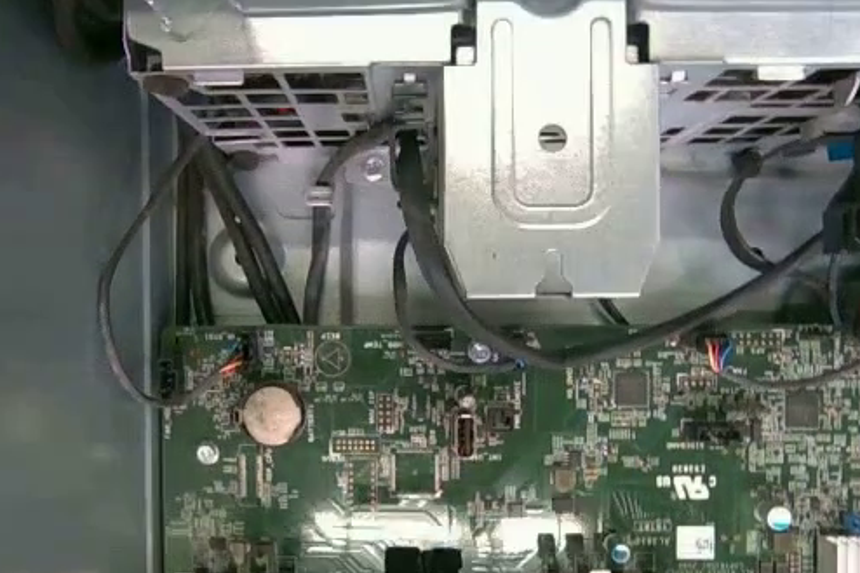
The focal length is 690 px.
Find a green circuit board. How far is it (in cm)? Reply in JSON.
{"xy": [704, 485], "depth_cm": 23.5}
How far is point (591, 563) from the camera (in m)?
0.236
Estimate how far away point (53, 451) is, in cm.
16.9
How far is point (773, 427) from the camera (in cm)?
23.4
